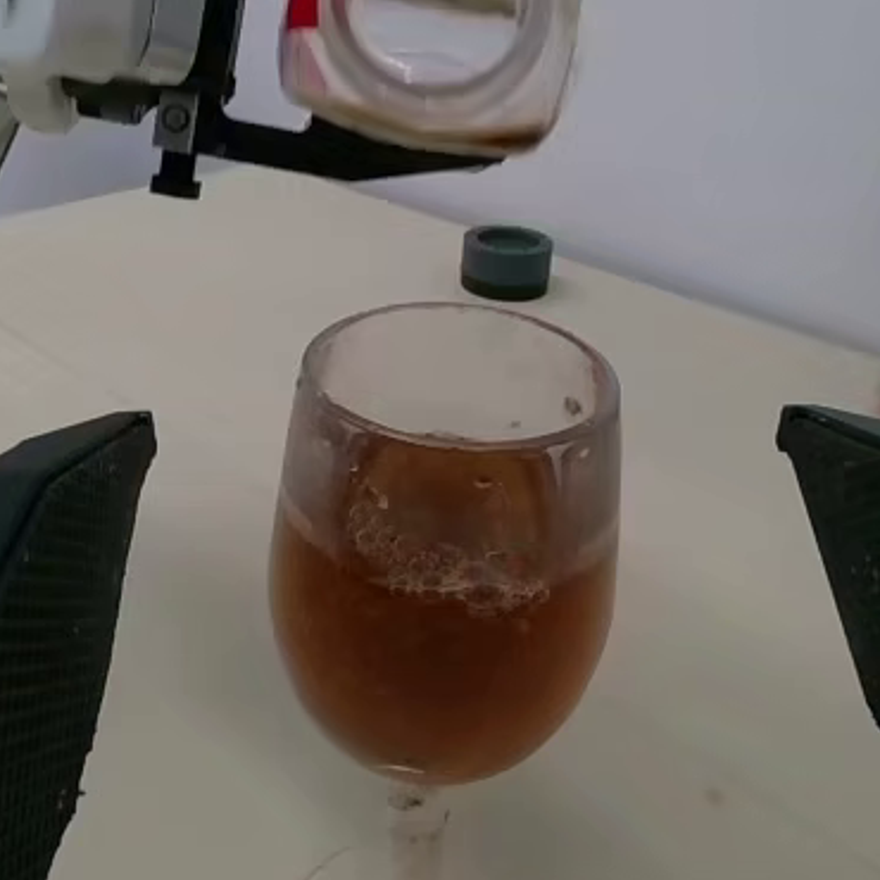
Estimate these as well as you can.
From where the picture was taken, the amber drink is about 16.0 cm away.
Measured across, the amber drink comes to 6.6 cm.
